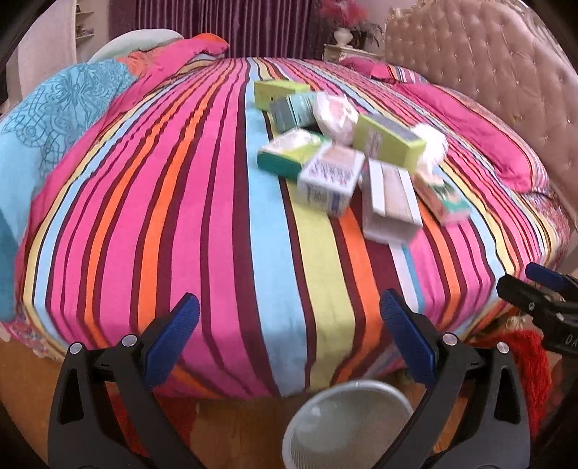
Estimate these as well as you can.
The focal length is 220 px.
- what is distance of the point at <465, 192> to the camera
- The camera is 26.2 cm from the point at <465, 192>.
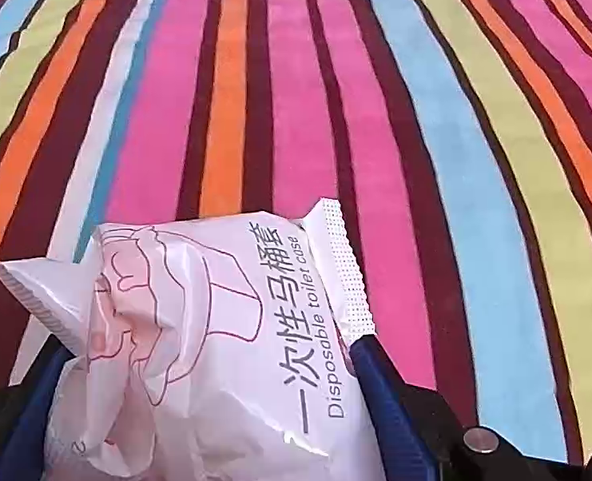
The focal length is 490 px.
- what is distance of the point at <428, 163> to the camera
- The camera is 18.8 cm from the point at <428, 163>.
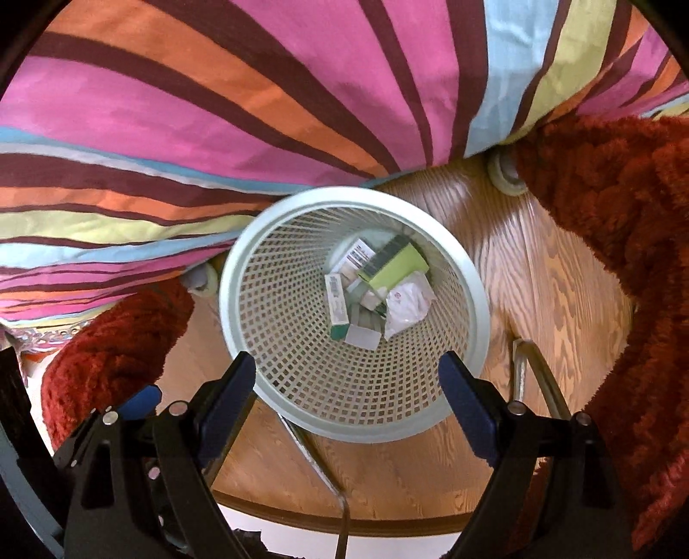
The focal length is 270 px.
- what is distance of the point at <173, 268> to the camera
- The camera is 26.6 cm from the point at <173, 268>.
